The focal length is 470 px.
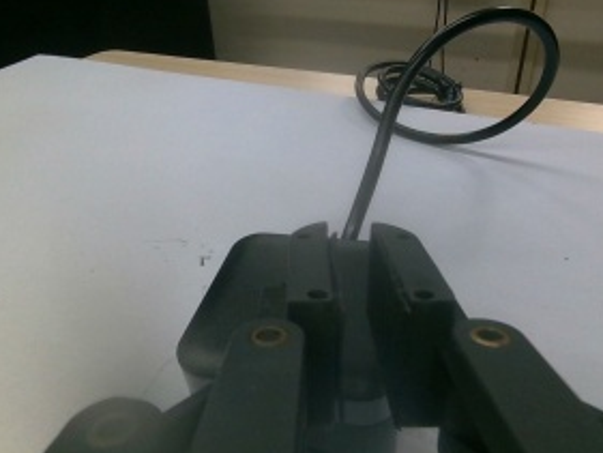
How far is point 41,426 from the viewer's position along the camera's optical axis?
6.88 inches

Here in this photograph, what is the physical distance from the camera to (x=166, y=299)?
22.3cm

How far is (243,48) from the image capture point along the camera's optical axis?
1653mm

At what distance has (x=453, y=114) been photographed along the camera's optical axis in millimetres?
354

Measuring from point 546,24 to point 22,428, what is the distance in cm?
28.8

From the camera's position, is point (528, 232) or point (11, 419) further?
point (528, 232)

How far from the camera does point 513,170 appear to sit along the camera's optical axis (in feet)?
0.945

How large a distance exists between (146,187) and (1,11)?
842 millimetres

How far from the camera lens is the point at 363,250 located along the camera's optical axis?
0.143 meters

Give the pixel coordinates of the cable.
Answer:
[370,192]

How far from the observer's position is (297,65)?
1589 millimetres

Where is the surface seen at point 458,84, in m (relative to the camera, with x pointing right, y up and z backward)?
(0.137, 0.124, -0.406)

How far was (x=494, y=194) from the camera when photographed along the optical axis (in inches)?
10.64

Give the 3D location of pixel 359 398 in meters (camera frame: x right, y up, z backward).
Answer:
(0.011, -0.033, -0.089)

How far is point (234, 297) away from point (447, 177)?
19.6 centimetres

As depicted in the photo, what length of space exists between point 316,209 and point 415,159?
0.083 meters

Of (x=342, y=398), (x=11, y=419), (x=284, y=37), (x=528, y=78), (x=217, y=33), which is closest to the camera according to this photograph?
(x=342, y=398)
